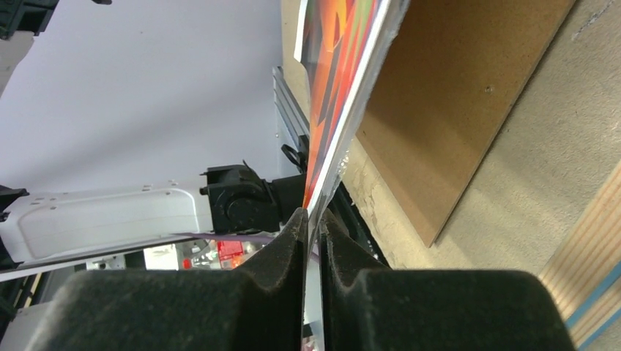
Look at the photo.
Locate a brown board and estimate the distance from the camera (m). [454, 88], 0.17 meters
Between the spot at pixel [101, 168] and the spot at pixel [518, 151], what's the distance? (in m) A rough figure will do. 0.71
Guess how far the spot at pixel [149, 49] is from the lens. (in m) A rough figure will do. 0.52
